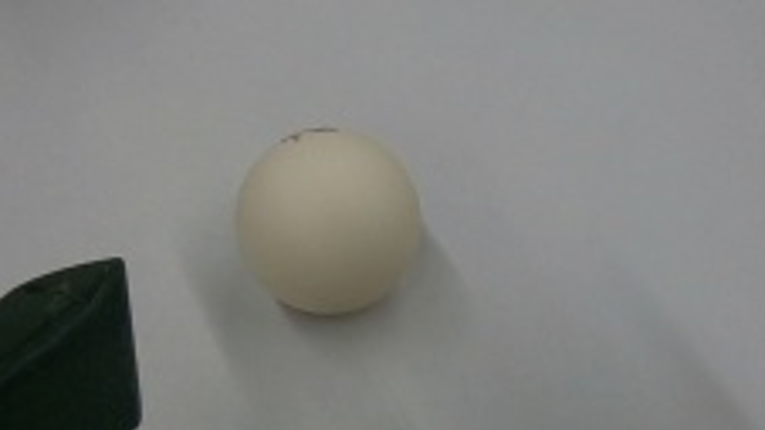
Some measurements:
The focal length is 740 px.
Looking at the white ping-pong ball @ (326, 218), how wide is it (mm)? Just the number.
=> 38
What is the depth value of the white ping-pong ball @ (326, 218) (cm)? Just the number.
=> 14.3
